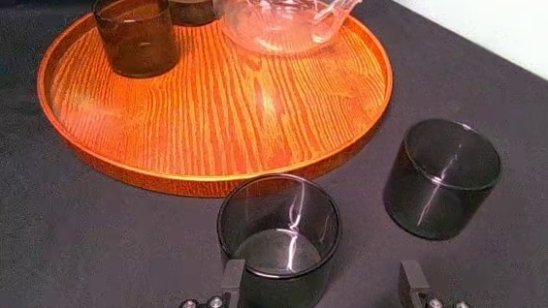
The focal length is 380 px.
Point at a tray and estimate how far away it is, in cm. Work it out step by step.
Position in the image: (209, 123)
Opposite edges: (40, 104), (387, 108)
Size in pixels = √((387 − 40)² + (108 − 104)²) = 347 px
True size ≈ 28.6 cm
Depth = focal length × true size / size in pixels = 380 × 28.6 / 347 = 31.3 cm
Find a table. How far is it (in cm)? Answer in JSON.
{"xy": [541, 287], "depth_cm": 24.9}
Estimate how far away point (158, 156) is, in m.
0.296
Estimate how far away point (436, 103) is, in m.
0.378
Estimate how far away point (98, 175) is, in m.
0.282
